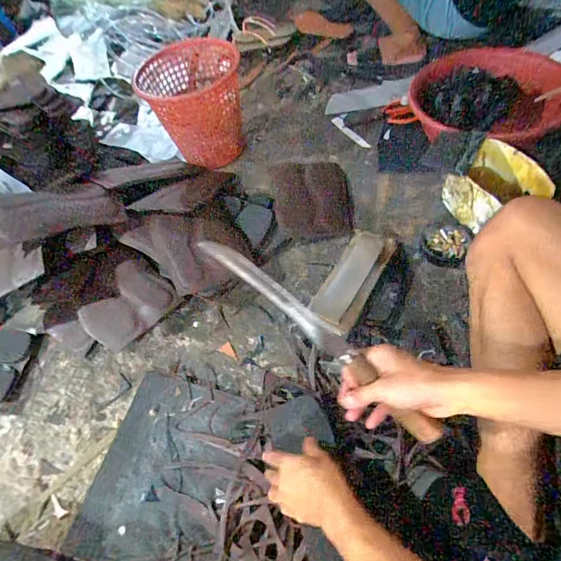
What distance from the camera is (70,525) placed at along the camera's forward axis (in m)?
0.611

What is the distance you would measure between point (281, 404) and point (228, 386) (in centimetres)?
10.9

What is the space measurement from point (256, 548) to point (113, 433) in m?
0.322

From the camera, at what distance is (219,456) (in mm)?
621

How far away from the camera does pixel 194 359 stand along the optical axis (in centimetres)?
73.7

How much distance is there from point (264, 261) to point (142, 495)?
46.9cm

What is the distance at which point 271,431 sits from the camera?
0.618m

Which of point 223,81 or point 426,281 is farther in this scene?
point 223,81

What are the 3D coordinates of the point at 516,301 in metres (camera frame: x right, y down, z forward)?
(0.281, 0.025, 0.458)

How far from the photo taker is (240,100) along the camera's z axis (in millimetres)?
1142

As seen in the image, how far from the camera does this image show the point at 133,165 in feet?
3.378

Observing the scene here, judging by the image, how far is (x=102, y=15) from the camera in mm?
1458

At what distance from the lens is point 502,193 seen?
81.6 centimetres

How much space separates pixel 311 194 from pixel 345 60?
59.6 centimetres

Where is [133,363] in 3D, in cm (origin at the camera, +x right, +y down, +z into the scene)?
(-28.8, 16.3, 75.4)

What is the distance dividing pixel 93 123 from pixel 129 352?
91.5 centimetres

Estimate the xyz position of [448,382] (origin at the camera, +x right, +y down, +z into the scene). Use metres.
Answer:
(0.168, 0.102, 0.385)

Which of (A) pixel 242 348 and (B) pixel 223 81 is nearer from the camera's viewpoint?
(A) pixel 242 348

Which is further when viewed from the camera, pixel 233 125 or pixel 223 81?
pixel 223 81

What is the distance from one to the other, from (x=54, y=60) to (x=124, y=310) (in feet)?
4.514

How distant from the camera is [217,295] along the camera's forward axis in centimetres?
77.8

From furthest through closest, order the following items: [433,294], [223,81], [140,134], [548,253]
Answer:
1. [140,134]
2. [223,81]
3. [433,294]
4. [548,253]

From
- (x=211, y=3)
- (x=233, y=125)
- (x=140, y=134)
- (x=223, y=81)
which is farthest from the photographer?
(x=211, y=3)
